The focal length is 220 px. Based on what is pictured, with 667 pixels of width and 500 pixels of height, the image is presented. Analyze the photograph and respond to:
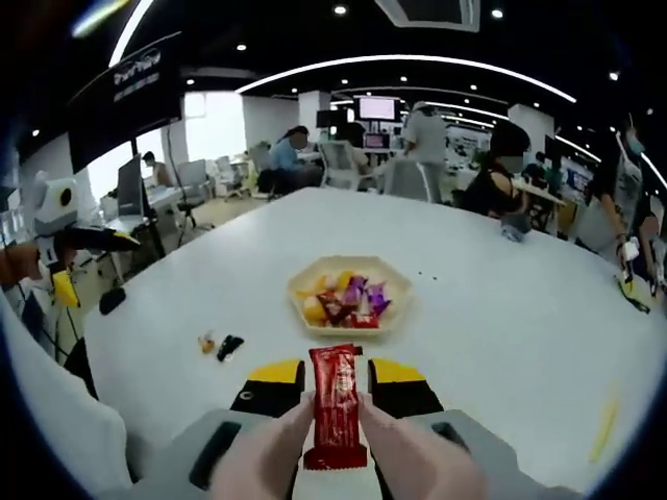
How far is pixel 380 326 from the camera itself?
317mm

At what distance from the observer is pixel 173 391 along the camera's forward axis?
205mm

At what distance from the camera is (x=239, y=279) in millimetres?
444

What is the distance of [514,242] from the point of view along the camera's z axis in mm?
582

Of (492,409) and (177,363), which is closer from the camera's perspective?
(492,409)

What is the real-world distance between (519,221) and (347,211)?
0.65 meters

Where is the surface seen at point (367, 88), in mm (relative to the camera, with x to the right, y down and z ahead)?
(821, -4676, 4708)

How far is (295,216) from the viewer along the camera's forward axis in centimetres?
77.1

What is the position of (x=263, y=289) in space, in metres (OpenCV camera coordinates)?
(-0.148, 0.062, 0.419)

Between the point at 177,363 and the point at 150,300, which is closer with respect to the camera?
the point at 177,363

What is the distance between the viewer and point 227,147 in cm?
443.1

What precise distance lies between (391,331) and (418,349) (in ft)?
0.17

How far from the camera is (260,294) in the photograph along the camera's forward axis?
1.329 ft

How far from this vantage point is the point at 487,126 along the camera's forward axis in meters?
4.36

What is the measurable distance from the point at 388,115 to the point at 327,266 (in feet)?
8.83

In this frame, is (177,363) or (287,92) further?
(287,92)

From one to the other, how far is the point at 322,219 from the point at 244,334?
499mm

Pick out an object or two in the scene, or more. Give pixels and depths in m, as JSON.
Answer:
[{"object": "shallow hexagonal candy dish", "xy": [349, 295], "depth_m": 0.371}, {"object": "red foil snack packet", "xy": [336, 406], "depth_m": 0.092}]
